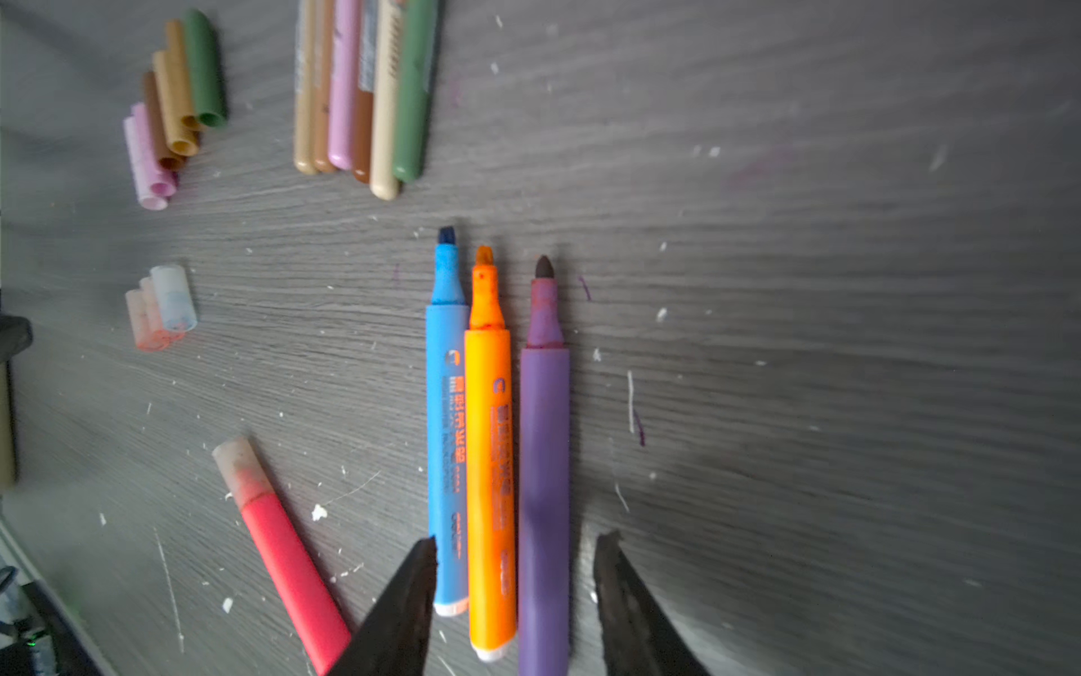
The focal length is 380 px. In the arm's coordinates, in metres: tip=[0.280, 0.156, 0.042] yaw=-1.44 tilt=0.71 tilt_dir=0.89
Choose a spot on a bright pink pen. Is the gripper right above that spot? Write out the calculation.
Bright pink pen: pixel (302, 590)
Spot straight below the gripper: (543, 529)
Error right in the picture: about -0.120 m
Error up in the picture: about -0.051 m
Picture right, in the arm's axes = (cos(yaw), sin(yaw)) = (cos(-1.44), sin(-1.44)) = (0.130, -0.991)
Picture up, in the arm's axes = (-sin(yaw), cos(yaw)) = (0.991, 0.130)
Move = error right * picture right + error up * picture up = -0.120 * (0.130, -0.991) + (-0.051) * (0.991, 0.130) = (-0.066, 0.112) m
Target = tip + move = (0.280, 0.156) + (-0.066, 0.112) = (0.214, 0.268) m
Distance to move = sqrt((-0.066)^2 + 0.112^2) = 0.130 m
Lined up (within 0.02 m)? 0.130 >= 0.02, so no
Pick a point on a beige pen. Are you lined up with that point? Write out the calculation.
Beige pen: pixel (384, 184)
Spot straight below the gripper: (543, 529)
Error right in the picture: about -0.067 m
Error up in the picture: about 0.108 m
Picture right, in the arm's axes = (cos(yaw), sin(yaw)) = (cos(-1.44), sin(-1.44)) = (0.130, -0.991)
Picture up, in the arm's axes = (-sin(yaw), cos(yaw)) = (0.991, 0.130)
Move = error right * picture right + error up * picture up = -0.067 * (0.130, -0.991) + 0.108 * (0.991, 0.130) = (0.098, 0.080) m
Target = tip + move = (0.280, 0.156) + (0.098, 0.080) = (0.378, 0.236) m
Distance to move = sqrt(0.098^2 + 0.080^2) = 0.127 m
Lined up (within 0.02 m)? 0.127 >= 0.02, so no
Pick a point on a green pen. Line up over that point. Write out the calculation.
Green pen: pixel (418, 29)
Spot straight below the gripper: (543, 529)
Error right in the picture: about -0.048 m
Error up in the picture: about 0.157 m
Picture right, in the arm's axes = (cos(yaw), sin(yaw)) = (cos(-1.44), sin(-1.44)) = (0.130, -0.991)
Picture up, in the arm's axes = (-sin(yaw), cos(yaw)) = (0.991, 0.130)
Move = error right * picture right + error up * picture up = -0.048 * (0.130, -0.991) + 0.157 * (0.991, 0.130) = (0.149, 0.068) m
Target = tip + move = (0.280, 0.156) + (0.149, 0.068) = (0.429, 0.224) m
Distance to move = sqrt(0.149^2 + 0.068^2) = 0.164 m
Lined up before moving (within 0.02 m)? 0.164 >= 0.02, so no
